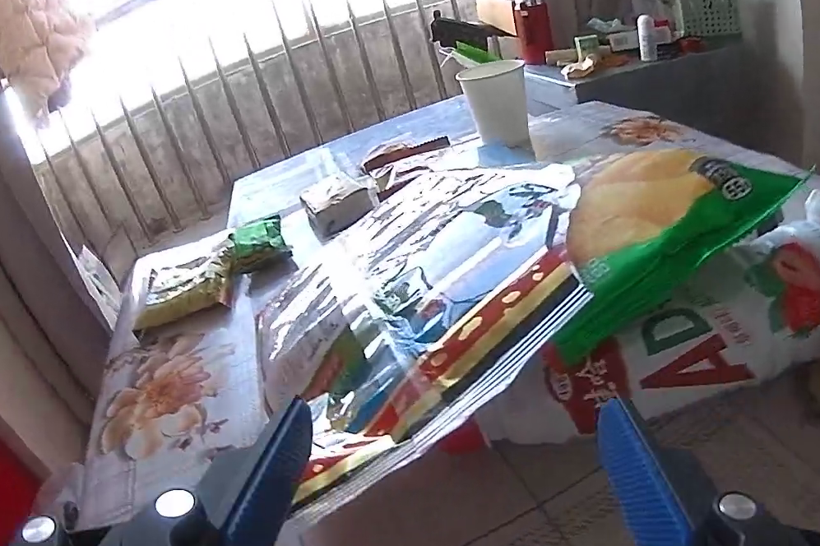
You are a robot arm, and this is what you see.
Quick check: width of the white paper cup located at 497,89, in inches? 2.4 inches
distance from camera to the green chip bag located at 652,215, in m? 0.170 meters
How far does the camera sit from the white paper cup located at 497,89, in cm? 48.9 centimeters
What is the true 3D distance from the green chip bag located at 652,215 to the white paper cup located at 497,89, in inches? 14.3 inches
